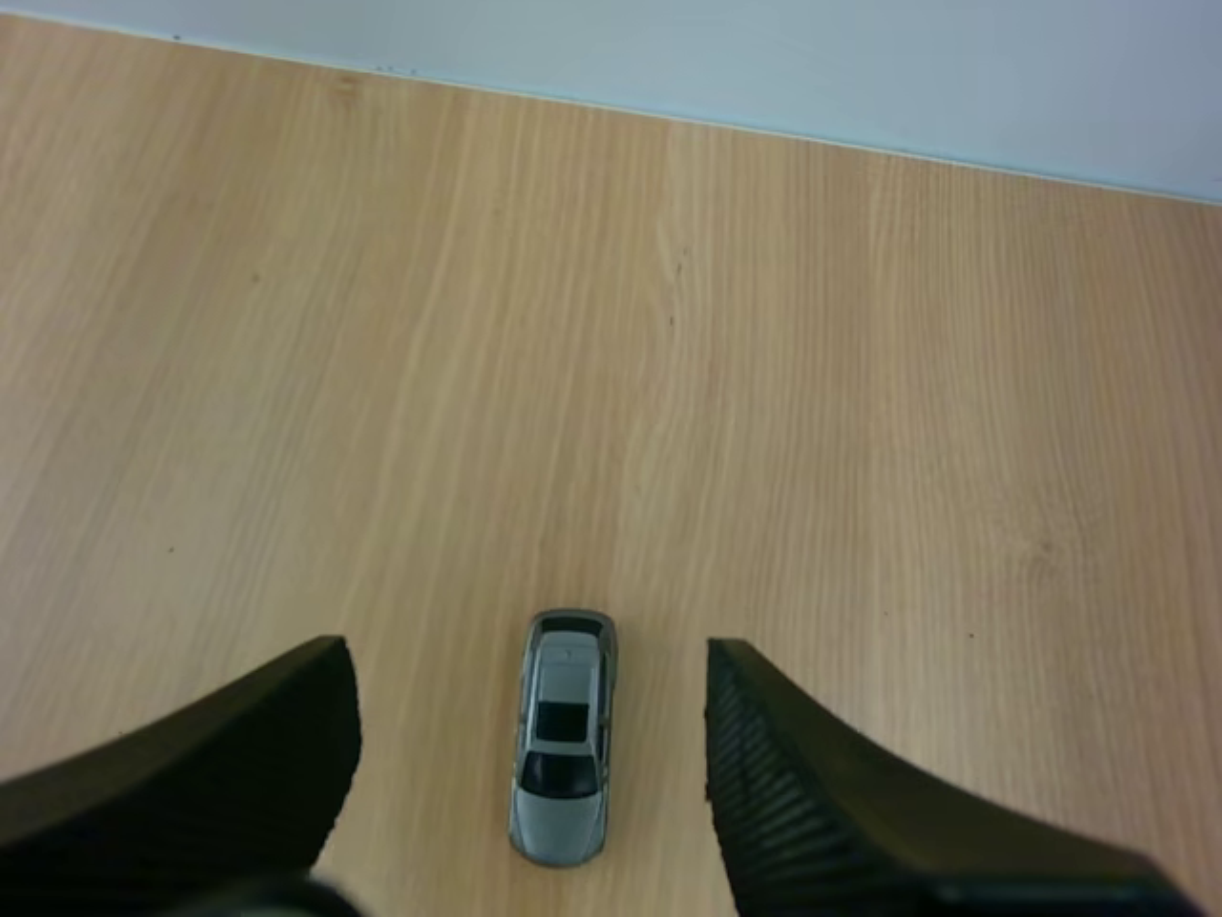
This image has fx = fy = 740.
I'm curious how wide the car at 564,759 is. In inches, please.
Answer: About 1.0 in.
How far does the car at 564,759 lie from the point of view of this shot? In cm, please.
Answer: About 19.4 cm.
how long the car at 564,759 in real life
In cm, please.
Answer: About 6.6 cm.
